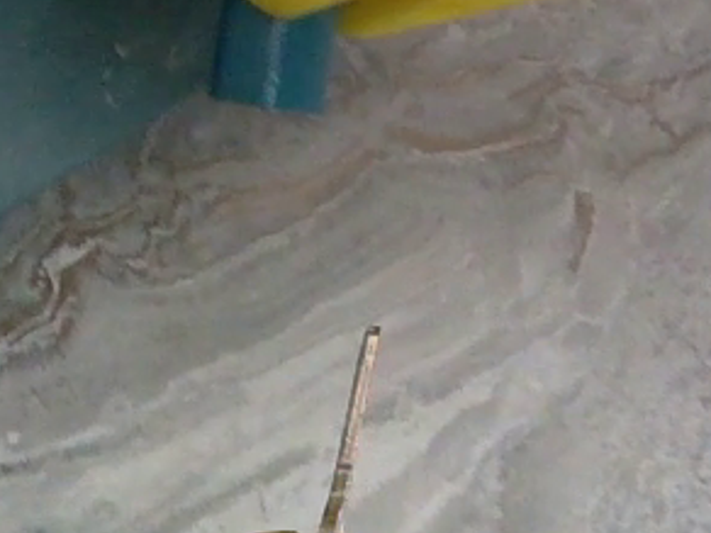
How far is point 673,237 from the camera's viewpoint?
231 mm

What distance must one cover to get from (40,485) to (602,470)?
106 millimetres

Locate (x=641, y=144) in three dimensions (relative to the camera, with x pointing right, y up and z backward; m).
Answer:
(0.072, 0.031, -0.243)

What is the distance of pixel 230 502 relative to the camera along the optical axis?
0.493ft

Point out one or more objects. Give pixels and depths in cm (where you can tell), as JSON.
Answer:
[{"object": "padlock", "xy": [271, 57], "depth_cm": 9.7}, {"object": "key", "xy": [346, 434]}]

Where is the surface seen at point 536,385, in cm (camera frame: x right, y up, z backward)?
(3.5, -2.3, -19.0)

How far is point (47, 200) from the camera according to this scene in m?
0.160

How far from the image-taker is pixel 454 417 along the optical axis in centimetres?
17.8

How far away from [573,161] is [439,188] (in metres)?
0.042

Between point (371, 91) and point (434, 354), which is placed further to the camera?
point (371, 91)

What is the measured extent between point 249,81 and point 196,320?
2.86 inches

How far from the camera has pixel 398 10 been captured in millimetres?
102

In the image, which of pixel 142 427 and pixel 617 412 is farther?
pixel 617 412

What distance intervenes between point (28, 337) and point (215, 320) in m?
0.032

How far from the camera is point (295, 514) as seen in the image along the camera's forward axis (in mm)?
154

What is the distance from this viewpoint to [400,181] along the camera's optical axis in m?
0.199

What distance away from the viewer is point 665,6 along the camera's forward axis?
28.0 cm

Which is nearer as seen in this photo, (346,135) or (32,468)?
(32,468)
